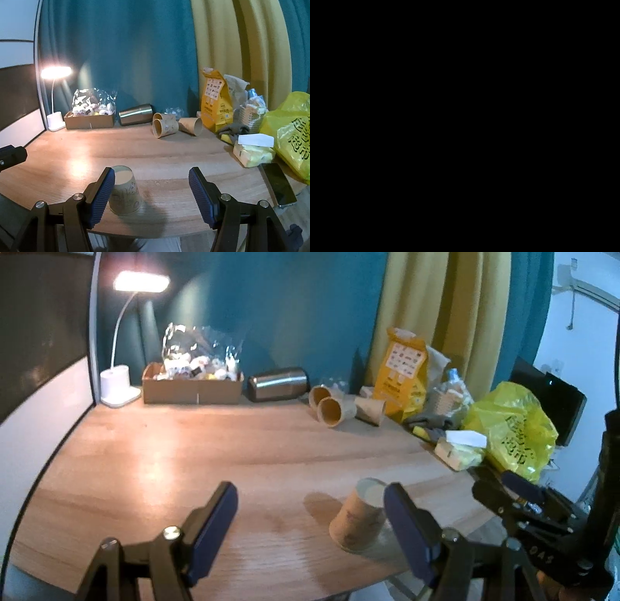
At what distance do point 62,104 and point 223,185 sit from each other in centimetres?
80.4

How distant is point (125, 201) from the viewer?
0.225m

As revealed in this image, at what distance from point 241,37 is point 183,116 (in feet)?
1.836

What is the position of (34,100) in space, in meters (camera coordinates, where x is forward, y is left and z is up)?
(0.504, 0.604, 0.139)

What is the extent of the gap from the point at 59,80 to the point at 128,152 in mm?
530

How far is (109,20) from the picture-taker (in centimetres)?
51.5

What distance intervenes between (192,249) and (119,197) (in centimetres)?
21.9

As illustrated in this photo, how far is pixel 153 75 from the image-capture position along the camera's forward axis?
0.661 metres

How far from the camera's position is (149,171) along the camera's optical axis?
361mm

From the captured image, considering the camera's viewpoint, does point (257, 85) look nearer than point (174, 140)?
No

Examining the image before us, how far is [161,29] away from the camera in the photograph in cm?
55.8

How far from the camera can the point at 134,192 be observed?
232 millimetres

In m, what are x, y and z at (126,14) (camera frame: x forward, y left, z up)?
(0.514, 0.131, 0.539)

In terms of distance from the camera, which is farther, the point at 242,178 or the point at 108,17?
the point at 108,17

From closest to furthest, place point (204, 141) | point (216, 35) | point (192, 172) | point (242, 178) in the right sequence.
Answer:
point (192, 172)
point (242, 178)
point (204, 141)
point (216, 35)

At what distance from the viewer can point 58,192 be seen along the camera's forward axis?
25.9 centimetres

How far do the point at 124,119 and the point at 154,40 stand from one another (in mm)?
402

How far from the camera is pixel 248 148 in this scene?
13.33 inches

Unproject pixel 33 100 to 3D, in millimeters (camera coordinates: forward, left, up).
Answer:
(499, 605, 137)

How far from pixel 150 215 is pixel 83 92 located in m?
0.631

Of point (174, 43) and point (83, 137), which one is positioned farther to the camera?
point (174, 43)

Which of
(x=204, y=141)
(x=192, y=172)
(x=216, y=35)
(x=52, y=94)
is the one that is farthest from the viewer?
(x=52, y=94)

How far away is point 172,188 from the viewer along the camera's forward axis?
300mm
